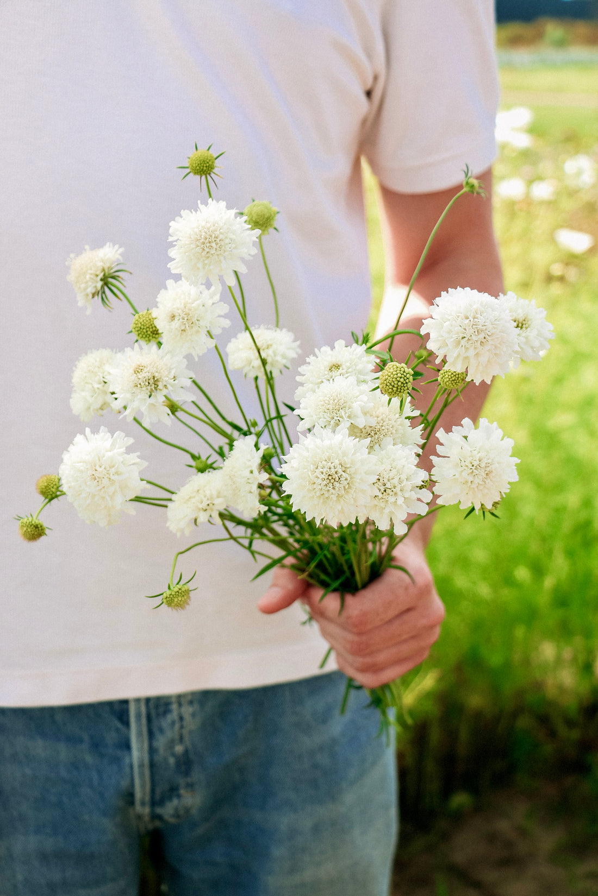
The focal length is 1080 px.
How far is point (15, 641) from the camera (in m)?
1.04
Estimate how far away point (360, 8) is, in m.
0.98
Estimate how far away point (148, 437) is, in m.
1.01
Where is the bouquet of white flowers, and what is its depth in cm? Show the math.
Position in the image: (336, 410)
Endpoints: (76, 379), (516, 460)
Apparent size = √((516 - 76)² + (460 - 379)²) = 447 px
Physical size ≈ 31.7 cm
Depth = focal length × physical size / apparent size = 1080 × 31.7 / 447 = 76.6 cm
